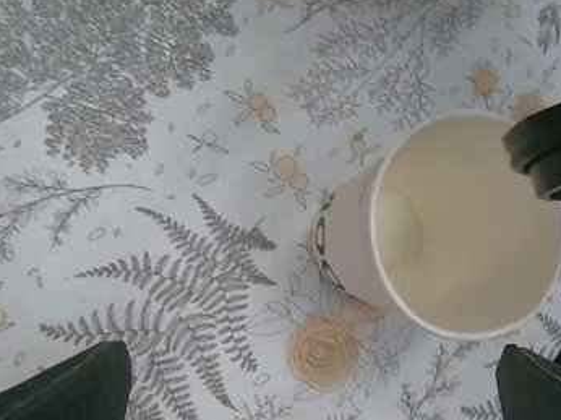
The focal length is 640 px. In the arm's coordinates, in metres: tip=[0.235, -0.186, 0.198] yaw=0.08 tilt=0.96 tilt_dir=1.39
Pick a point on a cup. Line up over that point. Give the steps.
Cup: at (441, 235)
Where the gripper would land: (195, 329)
Error right in the image ≈ 0.122 m
Error up in the image ≈ 0.048 m
Image right, in the arm's axes = (cos(yaw), sin(yaw)) = (cos(0.08), sin(0.08)) = (0.997, 0.080)
Image up, in the arm's axes = (-sin(yaw), cos(yaw)) = (-0.080, 0.997)
Move = error right × image right + error up × image up = 0.122 × (0.997, 0.080) + 0.048 × (-0.080, 0.997) = (0.118, 0.058) m
Goal = tip + move = (0.235, -0.186) + (0.118, 0.058) = (0.353, -0.128) m
Length of the move = √(0.118² + 0.058²) = 0.131 m
Already lined up (within 0.02 m)? 0.131 ≥ 0.02, so no
